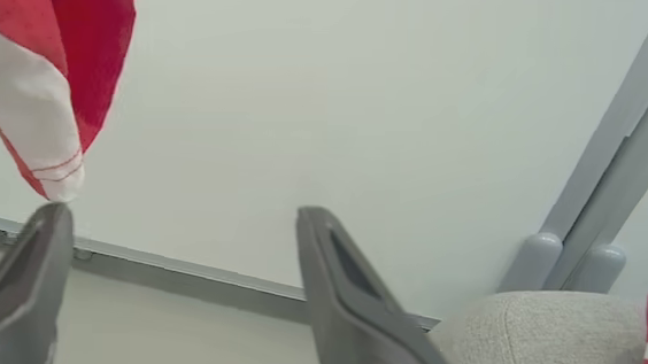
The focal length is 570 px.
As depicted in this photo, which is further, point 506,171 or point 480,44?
point 506,171

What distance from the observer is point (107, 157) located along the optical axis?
0.653 metres

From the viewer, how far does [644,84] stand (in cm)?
63.1

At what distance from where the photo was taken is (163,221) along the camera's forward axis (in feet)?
2.298

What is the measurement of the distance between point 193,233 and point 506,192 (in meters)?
0.358

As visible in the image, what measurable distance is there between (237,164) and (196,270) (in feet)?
0.566

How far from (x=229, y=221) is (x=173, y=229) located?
0.243 feet

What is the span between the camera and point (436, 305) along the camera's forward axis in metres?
0.765

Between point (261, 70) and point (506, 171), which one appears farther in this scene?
point (506, 171)

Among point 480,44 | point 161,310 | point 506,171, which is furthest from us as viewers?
point 161,310

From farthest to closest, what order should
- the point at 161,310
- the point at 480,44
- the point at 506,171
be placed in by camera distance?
the point at 161,310, the point at 506,171, the point at 480,44

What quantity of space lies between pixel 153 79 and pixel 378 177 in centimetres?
27.5

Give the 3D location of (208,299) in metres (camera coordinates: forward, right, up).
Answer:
(0.798, -0.162, -0.169)

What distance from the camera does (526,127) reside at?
0.648 m

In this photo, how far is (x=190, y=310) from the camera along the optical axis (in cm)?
76.8

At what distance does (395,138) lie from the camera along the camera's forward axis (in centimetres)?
65.0

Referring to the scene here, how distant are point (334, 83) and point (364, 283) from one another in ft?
1.762

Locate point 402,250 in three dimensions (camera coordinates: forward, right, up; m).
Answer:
(0.724, 0.088, -0.082)

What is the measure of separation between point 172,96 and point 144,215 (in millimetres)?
171

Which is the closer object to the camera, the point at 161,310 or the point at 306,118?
the point at 306,118

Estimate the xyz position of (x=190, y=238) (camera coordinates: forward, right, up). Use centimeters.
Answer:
(71.5, -16.9, -7.4)

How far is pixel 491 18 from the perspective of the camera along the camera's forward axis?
1.937 feet

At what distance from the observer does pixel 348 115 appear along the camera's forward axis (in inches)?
24.99
